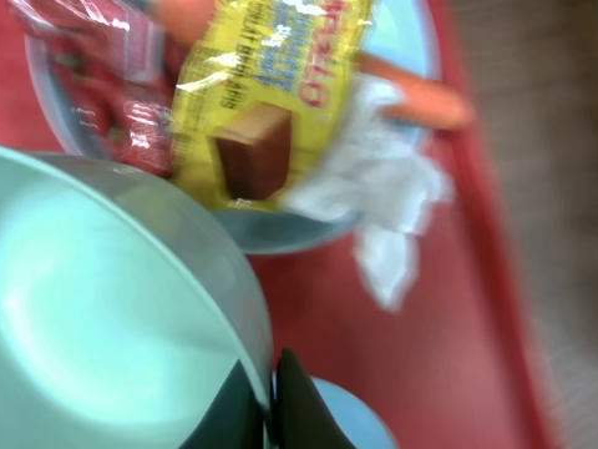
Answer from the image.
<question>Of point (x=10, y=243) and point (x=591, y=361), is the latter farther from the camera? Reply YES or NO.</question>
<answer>YES.</answer>
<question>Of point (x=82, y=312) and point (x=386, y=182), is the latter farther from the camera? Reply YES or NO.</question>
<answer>YES.</answer>
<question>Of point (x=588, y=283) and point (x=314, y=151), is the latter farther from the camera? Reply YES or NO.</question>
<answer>NO.</answer>
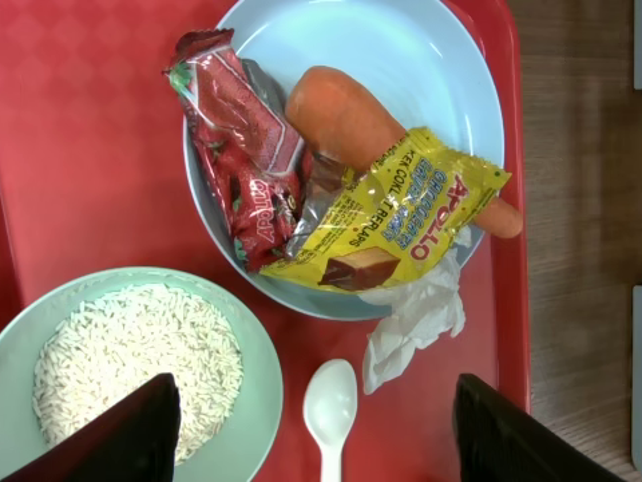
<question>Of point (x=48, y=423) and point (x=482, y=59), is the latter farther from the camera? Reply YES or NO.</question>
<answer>YES.</answer>
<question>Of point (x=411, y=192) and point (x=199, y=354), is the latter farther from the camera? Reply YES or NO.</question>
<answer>YES.</answer>
